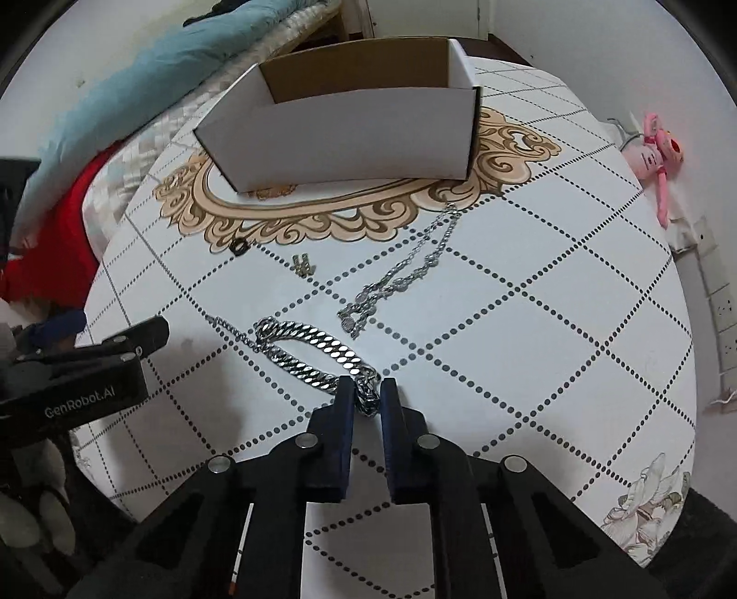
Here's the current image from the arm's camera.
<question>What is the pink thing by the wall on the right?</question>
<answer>A pink stuffed toy.</answer>
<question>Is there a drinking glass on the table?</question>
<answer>No, there is no drinking glass on the table.</answer>
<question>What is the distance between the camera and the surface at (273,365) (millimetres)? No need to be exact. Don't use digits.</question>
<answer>One hundred thirty-nine millimetres</answer>
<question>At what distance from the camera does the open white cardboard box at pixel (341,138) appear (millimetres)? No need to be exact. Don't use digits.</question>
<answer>One hundred forty-three millimetres</answer>
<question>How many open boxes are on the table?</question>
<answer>There is one open box on the table.</answer>
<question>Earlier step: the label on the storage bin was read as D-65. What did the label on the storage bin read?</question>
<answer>The label on the storage bin read D-65.</answer>
